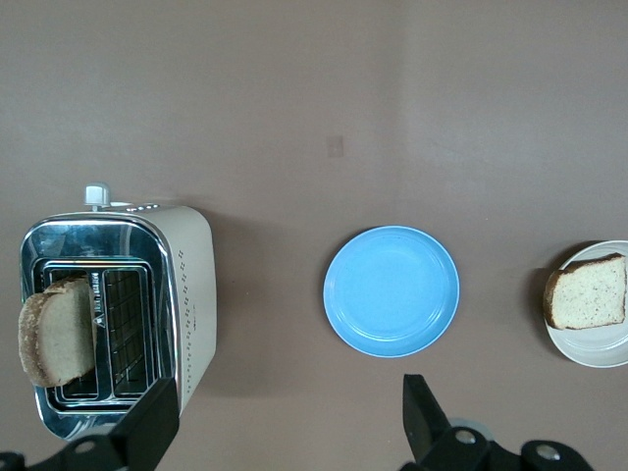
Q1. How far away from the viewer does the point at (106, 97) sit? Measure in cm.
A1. 52.1 cm

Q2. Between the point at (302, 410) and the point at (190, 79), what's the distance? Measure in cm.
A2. 51.9 cm

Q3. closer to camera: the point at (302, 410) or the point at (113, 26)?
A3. The point at (113, 26)

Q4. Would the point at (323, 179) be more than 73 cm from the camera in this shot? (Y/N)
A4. N

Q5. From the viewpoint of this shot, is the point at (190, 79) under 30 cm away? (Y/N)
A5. N

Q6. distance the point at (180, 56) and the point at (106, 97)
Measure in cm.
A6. 11.7 cm

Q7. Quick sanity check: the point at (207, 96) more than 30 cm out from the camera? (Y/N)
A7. Y

